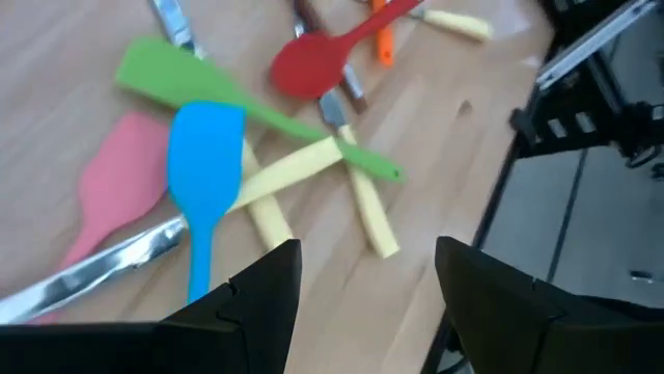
If the gripper's shell got scuffed by the blue spatula located at (204, 171), which side, right or left in the camera's view, would the scuff least likely be on?
right

If you scatter-plot the objects' pixel coordinates on matplotlib's default y-up axes without inverting them, which of the green spatula located at (177, 77) or the blue spatula located at (204, 171) is plotted higher?
the blue spatula

To keep clear of the blue spatula located at (204, 171), which way should the gripper head, left or right, from the camera's view?
right

